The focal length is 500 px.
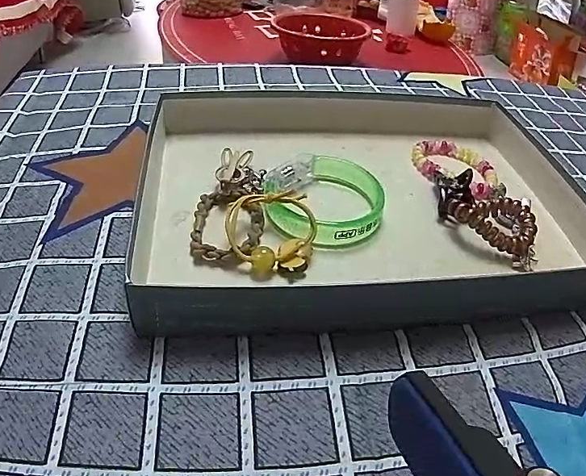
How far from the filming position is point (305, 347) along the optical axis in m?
0.23

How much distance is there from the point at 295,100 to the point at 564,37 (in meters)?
2.21

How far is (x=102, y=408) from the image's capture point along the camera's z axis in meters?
0.19

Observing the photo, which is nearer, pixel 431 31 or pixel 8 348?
pixel 8 348

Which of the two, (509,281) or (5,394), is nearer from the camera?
(5,394)

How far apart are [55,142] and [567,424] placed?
1.321 ft

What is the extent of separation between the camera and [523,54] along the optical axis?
2213 mm

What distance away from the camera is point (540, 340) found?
0.808 ft

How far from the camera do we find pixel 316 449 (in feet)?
0.63

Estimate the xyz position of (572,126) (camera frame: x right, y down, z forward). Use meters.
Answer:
(0.318, -0.118, 0.483)

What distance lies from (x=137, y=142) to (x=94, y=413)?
23.8 centimetres

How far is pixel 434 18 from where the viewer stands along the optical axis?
1.09 meters

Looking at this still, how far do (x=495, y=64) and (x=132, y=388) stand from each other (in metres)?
2.67

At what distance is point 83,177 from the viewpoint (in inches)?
12.90

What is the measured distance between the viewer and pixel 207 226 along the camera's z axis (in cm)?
29.2

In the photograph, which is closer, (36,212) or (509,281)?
(509,281)

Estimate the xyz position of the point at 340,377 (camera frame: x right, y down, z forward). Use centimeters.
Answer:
(2.3, 6.2, 22.0)
